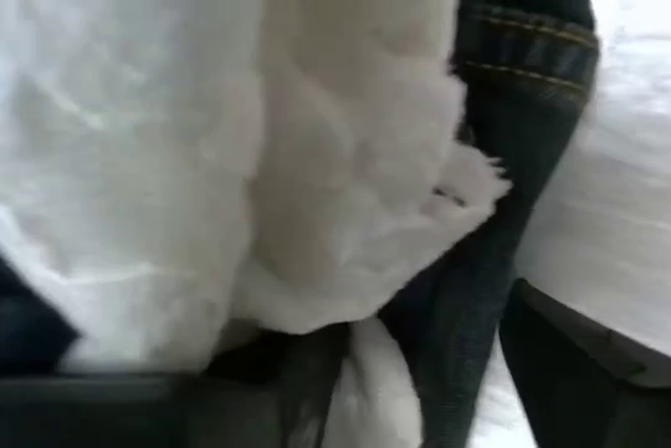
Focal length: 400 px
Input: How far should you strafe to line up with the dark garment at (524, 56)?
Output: right by 2.0 cm
